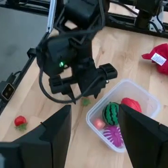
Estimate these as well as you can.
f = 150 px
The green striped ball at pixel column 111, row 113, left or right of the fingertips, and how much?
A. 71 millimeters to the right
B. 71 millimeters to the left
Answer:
A
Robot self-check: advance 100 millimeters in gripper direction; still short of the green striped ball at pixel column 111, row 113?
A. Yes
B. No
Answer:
A
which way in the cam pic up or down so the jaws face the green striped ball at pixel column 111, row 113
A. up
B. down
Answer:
B
